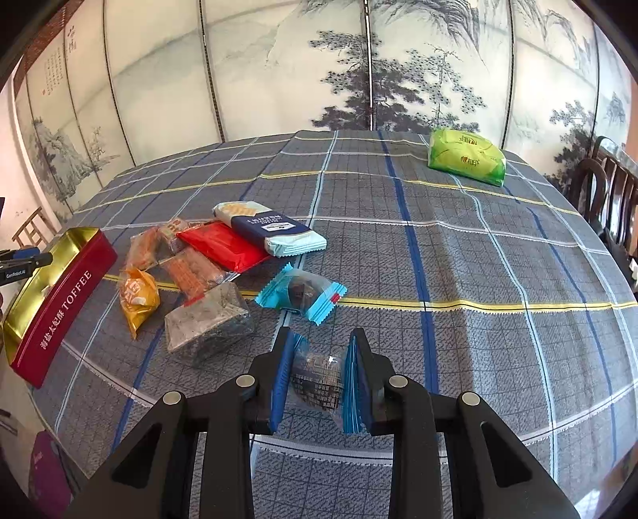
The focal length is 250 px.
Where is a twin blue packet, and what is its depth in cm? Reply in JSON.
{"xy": [309, 294], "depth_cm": 16.3}
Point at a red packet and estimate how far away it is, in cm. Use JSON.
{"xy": [215, 240], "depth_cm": 21.0}
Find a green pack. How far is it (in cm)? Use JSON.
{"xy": [466, 153], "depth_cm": 30.6}
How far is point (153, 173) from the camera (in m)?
0.50
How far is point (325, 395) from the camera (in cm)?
9.7
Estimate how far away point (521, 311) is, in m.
0.16
